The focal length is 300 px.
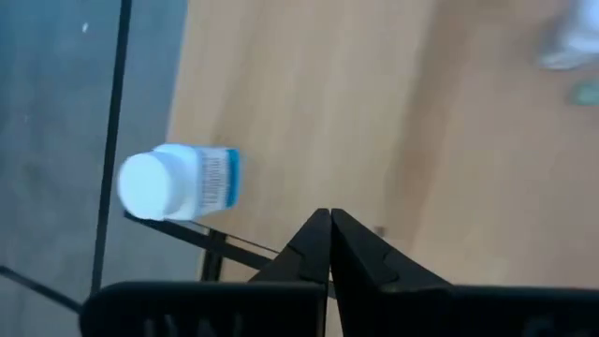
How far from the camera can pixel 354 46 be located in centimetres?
21.5

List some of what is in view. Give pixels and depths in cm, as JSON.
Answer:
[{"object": "white bottle", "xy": [178, 183], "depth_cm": 17.8}, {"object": "shelf", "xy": [309, 103], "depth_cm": 22.8}]

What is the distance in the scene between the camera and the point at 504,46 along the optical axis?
0.309 m

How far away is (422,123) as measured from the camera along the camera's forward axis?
340 millimetres

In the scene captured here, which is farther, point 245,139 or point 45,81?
point 45,81

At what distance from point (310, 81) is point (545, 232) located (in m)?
0.288

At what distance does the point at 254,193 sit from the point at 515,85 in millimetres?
286

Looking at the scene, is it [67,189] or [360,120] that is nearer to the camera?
[360,120]

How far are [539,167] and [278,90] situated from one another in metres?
0.277

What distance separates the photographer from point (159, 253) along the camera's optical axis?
1554 millimetres

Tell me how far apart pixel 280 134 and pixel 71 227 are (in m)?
2.099

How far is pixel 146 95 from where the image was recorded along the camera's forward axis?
1529 millimetres

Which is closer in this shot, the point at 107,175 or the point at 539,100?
the point at 539,100

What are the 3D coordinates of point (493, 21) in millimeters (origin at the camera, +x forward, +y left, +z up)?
(311, -199, 155)

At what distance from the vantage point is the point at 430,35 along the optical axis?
0.331 metres

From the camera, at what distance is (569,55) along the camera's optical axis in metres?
0.265

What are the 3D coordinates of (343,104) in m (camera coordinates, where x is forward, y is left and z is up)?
(0.220, -0.030, 0.049)

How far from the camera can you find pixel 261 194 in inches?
9.64
